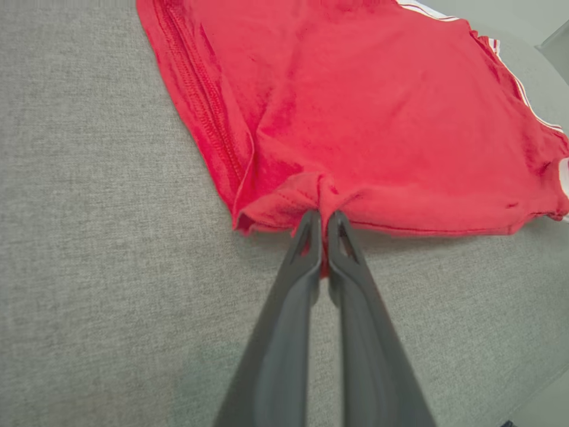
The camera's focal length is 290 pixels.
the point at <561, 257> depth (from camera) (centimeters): 25.7
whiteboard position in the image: not in frame
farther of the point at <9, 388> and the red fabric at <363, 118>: red fabric at <363, 118>
